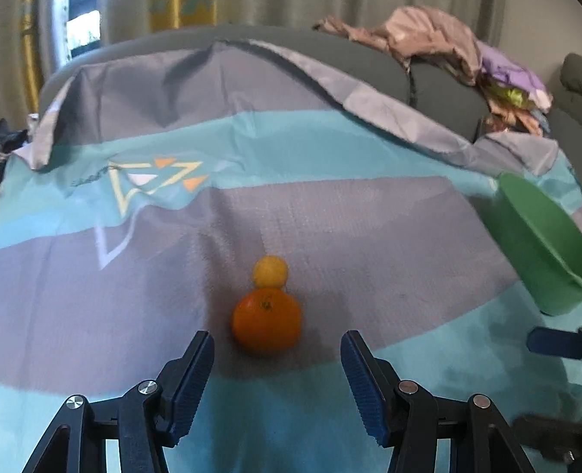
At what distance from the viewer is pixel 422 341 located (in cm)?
17.2

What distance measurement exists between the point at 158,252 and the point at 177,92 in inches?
12.34

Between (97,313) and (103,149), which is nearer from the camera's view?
(97,313)

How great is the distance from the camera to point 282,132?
1.304 feet

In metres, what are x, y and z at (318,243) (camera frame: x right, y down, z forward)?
(0.023, 0.006, 0.227)

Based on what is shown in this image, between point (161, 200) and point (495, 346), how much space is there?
34.0 centimetres

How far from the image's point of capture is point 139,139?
1.222 ft

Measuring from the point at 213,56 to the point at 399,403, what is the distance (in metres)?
0.48

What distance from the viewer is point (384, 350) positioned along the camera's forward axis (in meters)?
0.17

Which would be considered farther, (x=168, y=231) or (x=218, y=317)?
(x=168, y=231)

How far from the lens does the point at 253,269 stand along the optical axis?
0.19 metres

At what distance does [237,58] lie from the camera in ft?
1.19

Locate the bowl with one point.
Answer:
(548, 247)

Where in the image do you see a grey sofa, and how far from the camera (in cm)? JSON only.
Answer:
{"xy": [444, 87], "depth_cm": 48.1}

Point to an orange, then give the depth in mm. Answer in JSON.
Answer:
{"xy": [266, 323], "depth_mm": 142}

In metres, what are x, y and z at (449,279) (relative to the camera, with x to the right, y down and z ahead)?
(0.145, 0.035, 0.210)

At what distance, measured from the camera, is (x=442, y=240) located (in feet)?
0.78

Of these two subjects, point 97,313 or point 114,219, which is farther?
point 114,219

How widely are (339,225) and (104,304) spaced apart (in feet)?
0.69

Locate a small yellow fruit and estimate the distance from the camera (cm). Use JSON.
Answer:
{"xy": [270, 271], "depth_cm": 18.3}

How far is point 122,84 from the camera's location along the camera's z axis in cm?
31.7
